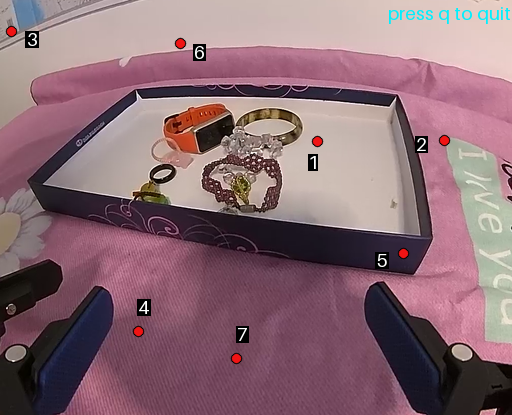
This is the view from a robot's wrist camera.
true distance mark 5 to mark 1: 14.2 cm
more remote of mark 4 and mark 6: Mark 6
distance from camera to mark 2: 25.0 cm
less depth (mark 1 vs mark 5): Mark 5
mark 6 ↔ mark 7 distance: 41.7 cm
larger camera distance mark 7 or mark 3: Mark 3
